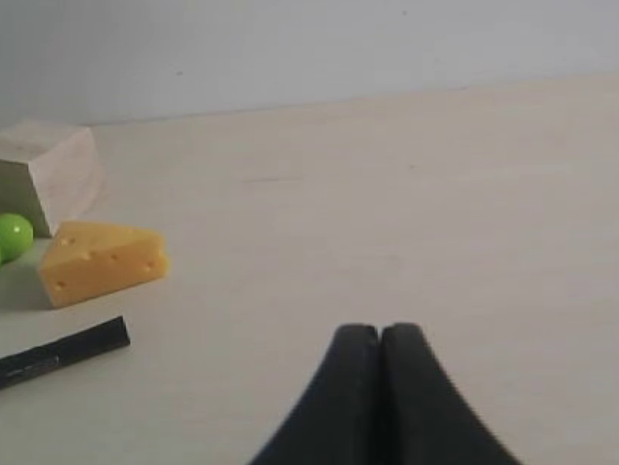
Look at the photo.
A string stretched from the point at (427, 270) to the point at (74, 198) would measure 0.264 meters.
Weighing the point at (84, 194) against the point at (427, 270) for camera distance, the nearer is the point at (427, 270).
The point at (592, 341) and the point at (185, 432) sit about 0.212 meters from each other.
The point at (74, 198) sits 0.550 meters from the camera.
